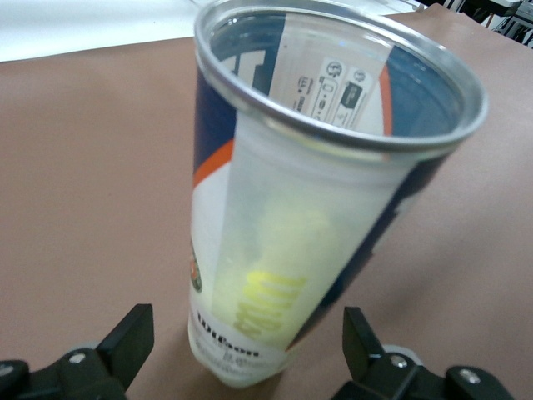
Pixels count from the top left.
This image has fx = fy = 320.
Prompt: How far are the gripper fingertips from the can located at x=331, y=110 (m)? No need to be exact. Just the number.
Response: 0.11

